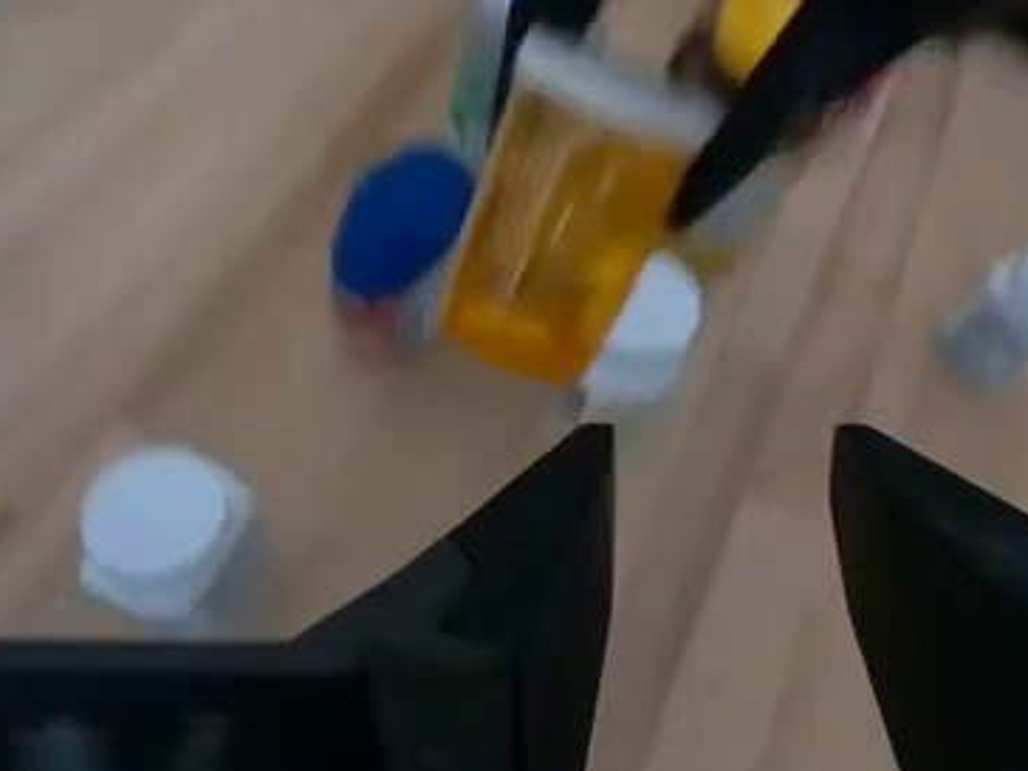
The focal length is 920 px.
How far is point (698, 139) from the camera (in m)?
0.187
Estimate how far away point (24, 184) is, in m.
0.437
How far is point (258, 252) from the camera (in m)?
0.452
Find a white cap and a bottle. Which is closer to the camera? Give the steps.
White cap: at (631, 377), depth ≈ 33.3 cm
Bottle: at (600, 134), depth ≈ 18.4 cm
Comparison: 18.4 < 33.3
Answer: bottle
